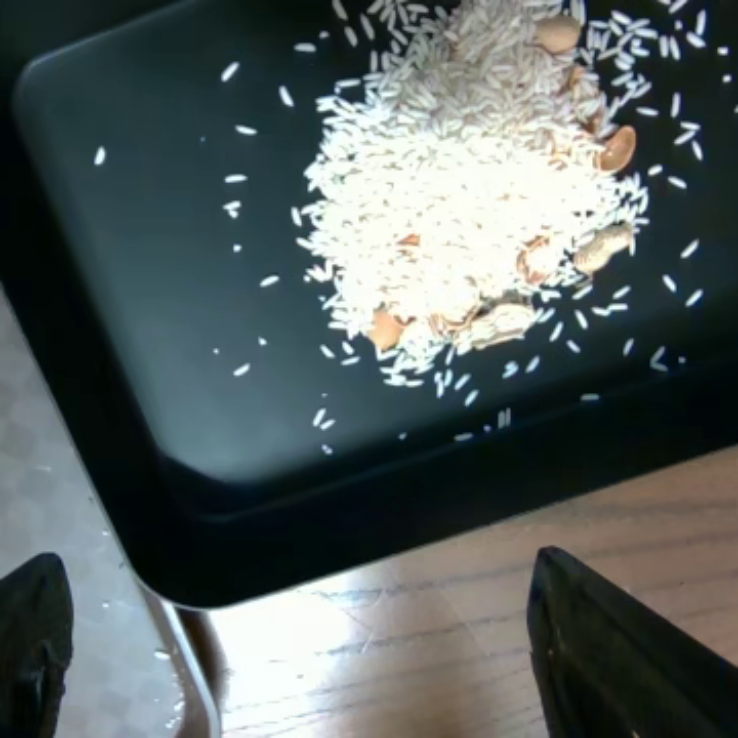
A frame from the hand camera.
The black tray at <244, 513> lies ahead of the gripper tips, along the gripper axis, by 12.7 cm.
To center on the black tray at <244, 513>, the arm must translate left.
